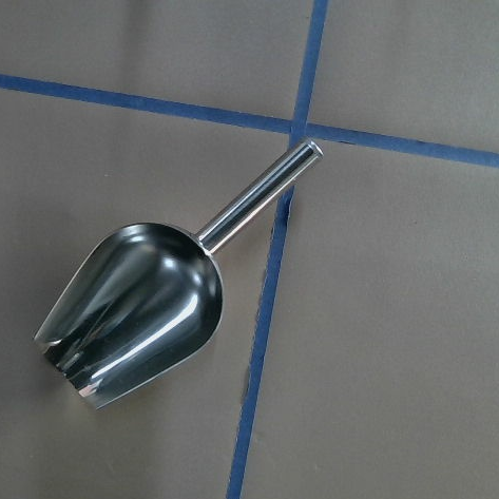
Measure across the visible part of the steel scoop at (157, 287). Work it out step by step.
True size ≈ 23.3 cm
Endpoints: (67, 378), (306, 139)
Apparent size = √((306 − 67)² + (378 − 139)²) = 338 px
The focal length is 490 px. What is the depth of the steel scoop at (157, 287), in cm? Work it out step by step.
Depth = focal length × true size ÷ apparent size = 490 × 23.3 ÷ 338 = 33.8 cm
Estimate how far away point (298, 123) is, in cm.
35.7
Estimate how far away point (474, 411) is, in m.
0.358
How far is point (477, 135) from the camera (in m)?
0.353
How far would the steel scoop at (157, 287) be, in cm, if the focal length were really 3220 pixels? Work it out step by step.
Depth = focal length × true size ÷ apparent size = 3220 × 23.3 ÷ 338 = 222.0 cm
